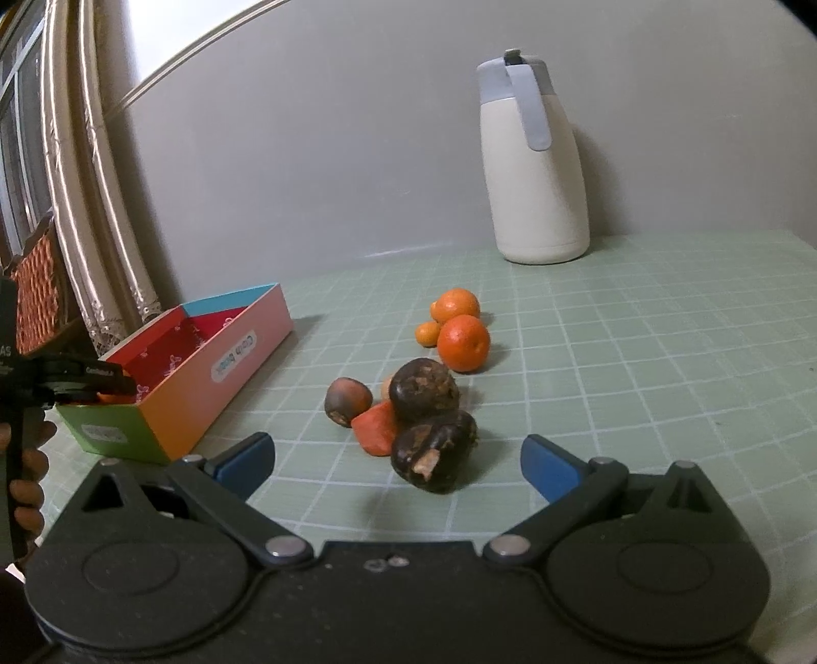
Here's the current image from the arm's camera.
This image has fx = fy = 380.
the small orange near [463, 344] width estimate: 1.5 inches
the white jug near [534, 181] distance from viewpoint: 15.5 inches
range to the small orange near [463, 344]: 10.2 inches
